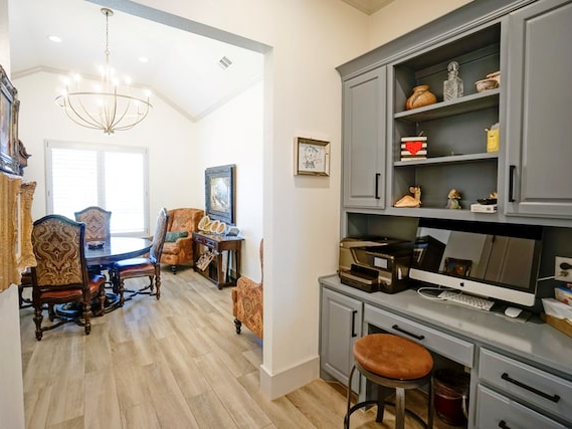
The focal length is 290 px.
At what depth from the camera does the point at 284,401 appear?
2145mm

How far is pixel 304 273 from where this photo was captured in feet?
7.53

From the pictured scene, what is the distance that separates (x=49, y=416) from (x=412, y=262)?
273 centimetres

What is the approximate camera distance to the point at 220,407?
6.77ft

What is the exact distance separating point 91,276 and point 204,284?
1758mm

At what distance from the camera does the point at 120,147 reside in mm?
5717

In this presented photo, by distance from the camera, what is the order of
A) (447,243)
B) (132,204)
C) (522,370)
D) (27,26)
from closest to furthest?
(522,370), (447,243), (27,26), (132,204)

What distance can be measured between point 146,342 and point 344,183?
8.27ft

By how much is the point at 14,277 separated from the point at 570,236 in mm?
2660

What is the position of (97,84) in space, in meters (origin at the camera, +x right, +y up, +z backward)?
(-3.59, 2.46, -5.46)

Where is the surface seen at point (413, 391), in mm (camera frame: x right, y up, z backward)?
(977, -1357, -2276)

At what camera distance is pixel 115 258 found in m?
3.31

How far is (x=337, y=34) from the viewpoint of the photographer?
2.39 meters

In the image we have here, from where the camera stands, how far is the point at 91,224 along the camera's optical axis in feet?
14.9

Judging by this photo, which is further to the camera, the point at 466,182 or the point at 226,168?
the point at 226,168

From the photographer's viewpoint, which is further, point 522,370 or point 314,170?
point 314,170

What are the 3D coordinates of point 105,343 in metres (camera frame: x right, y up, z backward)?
(-1.83, -1.30, -2.92)

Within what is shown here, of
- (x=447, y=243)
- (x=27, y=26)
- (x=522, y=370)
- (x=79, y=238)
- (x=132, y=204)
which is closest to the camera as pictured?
(x=522, y=370)

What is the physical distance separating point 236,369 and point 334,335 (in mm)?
935

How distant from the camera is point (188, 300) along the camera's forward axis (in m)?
4.09

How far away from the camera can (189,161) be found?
652 cm

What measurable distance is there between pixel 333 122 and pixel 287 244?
1.07m

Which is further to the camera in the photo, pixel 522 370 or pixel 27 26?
pixel 27 26
